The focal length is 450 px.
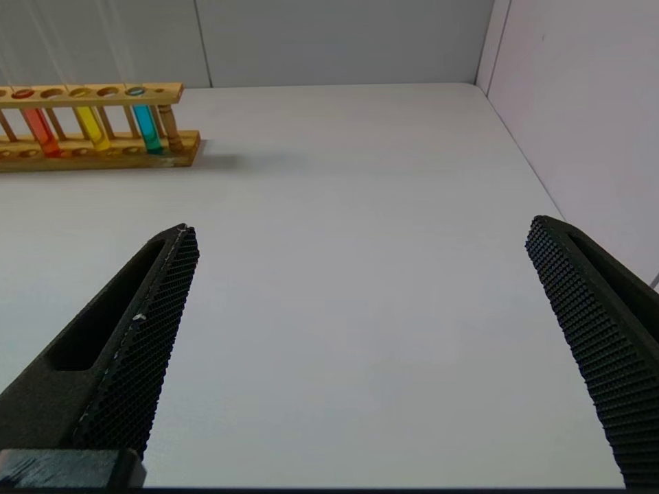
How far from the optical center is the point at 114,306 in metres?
0.09

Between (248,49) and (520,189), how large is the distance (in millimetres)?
455

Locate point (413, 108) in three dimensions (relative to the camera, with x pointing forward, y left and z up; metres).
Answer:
(0.675, -0.126, 0.209)

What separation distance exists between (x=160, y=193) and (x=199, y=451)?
320mm

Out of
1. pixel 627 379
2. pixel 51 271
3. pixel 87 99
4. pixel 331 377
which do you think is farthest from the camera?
pixel 87 99

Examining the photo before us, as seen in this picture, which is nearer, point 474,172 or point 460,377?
point 460,377

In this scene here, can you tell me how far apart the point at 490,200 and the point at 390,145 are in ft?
0.51

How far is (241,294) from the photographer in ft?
1.17

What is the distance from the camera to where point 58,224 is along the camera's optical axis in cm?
42.7

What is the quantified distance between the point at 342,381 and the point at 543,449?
12.6 cm

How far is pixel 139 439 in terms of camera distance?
7.5 cm

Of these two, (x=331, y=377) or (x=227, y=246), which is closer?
(x=331, y=377)

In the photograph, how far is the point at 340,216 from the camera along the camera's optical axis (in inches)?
17.82

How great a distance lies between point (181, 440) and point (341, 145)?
1.389ft

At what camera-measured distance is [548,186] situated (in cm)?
50.0

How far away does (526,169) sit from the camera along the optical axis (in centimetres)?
53.7

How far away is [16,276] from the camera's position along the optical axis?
35.4 cm

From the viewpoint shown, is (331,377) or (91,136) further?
(91,136)

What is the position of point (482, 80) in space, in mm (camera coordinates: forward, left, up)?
(722, -246, 268)

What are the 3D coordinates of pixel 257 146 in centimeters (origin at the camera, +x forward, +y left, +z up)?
(57.2, 9.2, 12.8)

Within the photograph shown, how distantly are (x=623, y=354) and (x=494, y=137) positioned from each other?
0.57 metres

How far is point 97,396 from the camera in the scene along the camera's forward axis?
6.3 cm

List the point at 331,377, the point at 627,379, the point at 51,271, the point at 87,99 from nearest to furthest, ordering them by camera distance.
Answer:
the point at 627,379 → the point at 331,377 → the point at 51,271 → the point at 87,99
